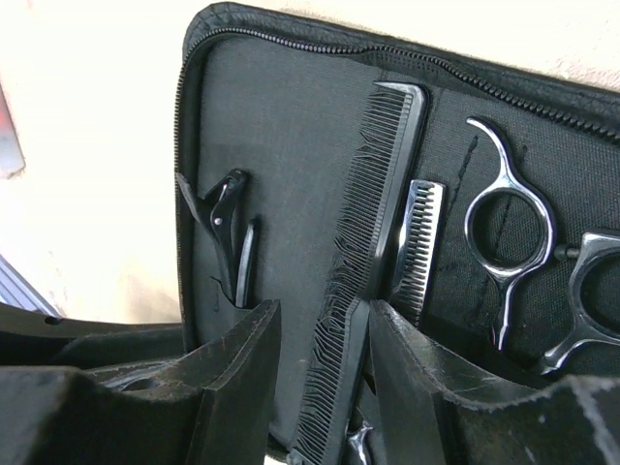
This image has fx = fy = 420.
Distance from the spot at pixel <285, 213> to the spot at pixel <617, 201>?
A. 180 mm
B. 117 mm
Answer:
B.
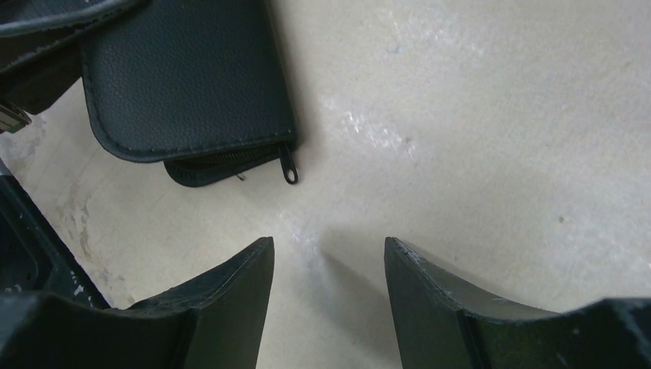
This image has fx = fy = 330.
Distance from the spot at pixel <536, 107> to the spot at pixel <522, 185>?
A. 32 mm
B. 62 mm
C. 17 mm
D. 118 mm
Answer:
A.
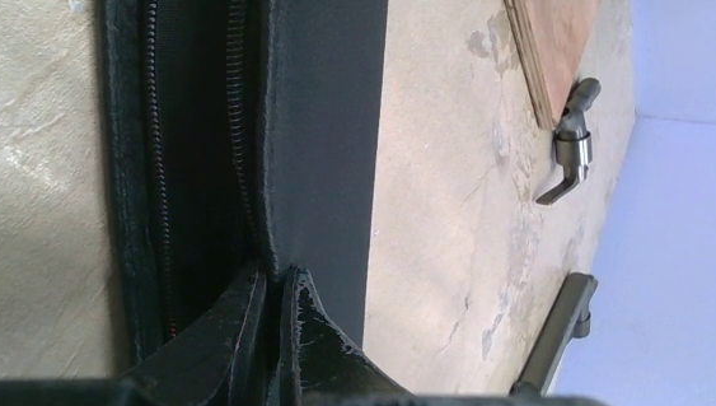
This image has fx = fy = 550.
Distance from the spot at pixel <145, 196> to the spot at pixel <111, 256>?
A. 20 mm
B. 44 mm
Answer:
A.
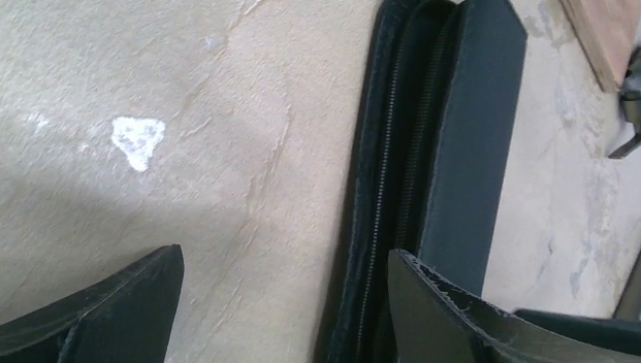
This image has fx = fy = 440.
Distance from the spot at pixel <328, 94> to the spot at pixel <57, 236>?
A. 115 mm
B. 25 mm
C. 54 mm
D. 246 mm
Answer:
A.
